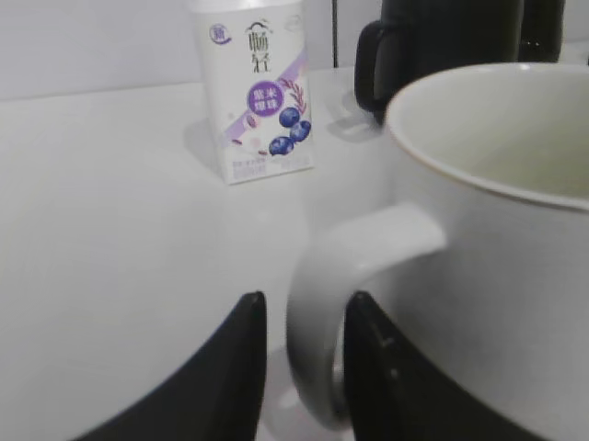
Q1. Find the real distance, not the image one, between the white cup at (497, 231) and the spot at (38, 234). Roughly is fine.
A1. 0.22 m

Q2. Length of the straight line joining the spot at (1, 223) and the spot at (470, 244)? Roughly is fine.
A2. 0.24 m

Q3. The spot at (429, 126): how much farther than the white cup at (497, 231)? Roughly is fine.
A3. 0.05 m

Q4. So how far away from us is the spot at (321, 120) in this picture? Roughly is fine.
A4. 0.33 m

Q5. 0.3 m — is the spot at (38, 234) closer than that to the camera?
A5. yes

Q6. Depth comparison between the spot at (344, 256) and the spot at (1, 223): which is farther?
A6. the spot at (1, 223)

